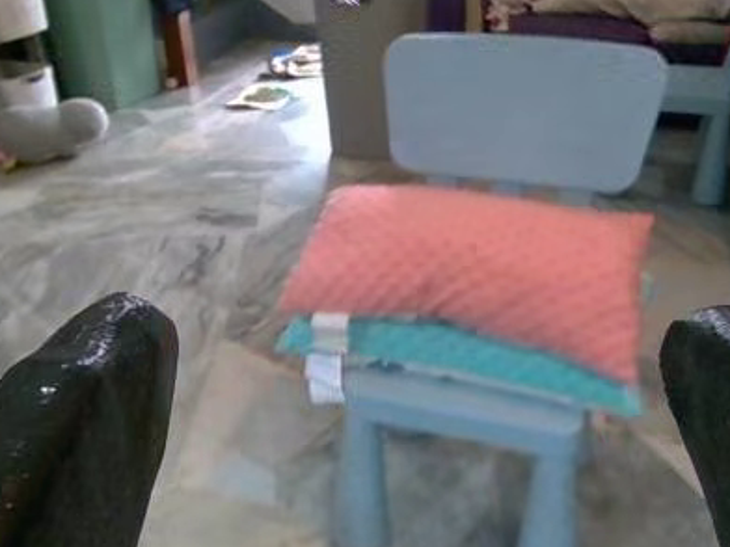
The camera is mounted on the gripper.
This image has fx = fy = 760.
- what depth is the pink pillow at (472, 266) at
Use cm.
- 84.7 centimetres
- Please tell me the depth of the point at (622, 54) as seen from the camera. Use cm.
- 92.5 centimetres
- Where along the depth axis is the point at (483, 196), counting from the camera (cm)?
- 96.3 centimetres
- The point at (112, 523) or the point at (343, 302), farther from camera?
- the point at (343, 302)
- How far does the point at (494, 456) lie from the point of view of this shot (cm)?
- 120.5 centimetres
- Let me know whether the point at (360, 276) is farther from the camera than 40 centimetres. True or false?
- true
